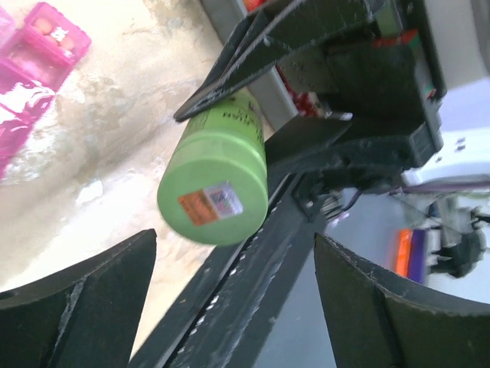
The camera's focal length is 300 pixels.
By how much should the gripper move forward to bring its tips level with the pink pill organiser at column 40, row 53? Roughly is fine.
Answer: 6 in
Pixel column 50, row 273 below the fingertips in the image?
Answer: yes
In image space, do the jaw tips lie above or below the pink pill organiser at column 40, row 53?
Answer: below
